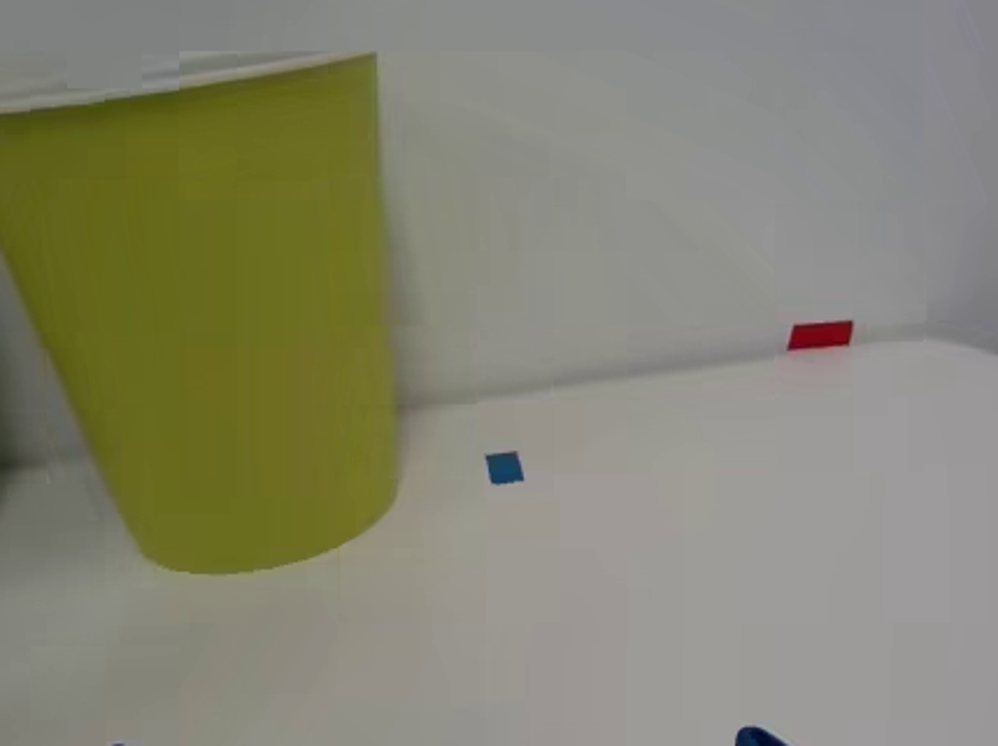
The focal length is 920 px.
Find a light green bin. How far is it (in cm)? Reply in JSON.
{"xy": [205, 333], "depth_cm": 39.9}
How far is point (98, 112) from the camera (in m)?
0.342
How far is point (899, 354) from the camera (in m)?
0.613
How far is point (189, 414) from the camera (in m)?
0.419
